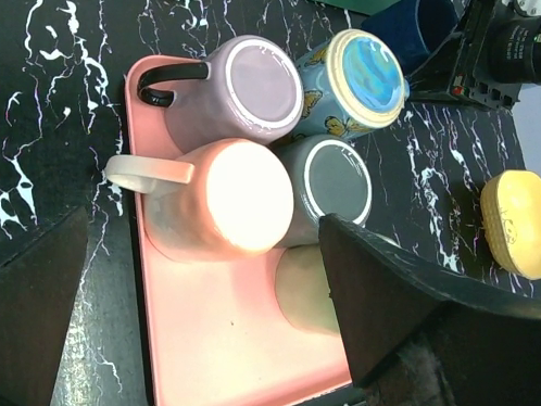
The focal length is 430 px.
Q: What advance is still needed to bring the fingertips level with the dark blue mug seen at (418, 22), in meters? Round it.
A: 0.35 m
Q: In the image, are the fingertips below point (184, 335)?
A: no
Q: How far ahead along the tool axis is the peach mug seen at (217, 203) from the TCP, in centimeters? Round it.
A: 7 cm
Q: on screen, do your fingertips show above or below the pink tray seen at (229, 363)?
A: above
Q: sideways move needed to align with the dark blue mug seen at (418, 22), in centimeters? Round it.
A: 23 cm to the right
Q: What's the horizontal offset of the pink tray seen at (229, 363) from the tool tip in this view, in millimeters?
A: 17 mm to the right
